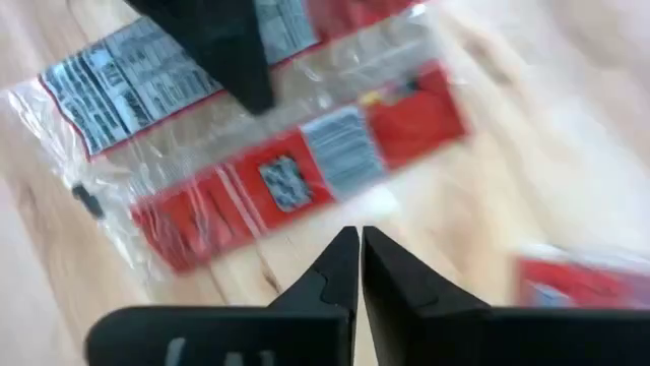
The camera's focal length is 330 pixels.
So how far away from us is the spot at pixel (271,255) in this picture?
A. 25 centimeters B. 37 centimeters C. 16 centimeters
C. 16 centimeters
What depth would a depth sensor at the camera report for the spot at pixel (561,263)?
A. 9 centimeters B. 16 centimeters C. 28 centimeters D. 52 centimeters
B. 16 centimeters
closer one? the spot at pixel (358,229) / the spot at pixel (414,261)
A. the spot at pixel (414,261) B. the spot at pixel (358,229)
A. the spot at pixel (414,261)
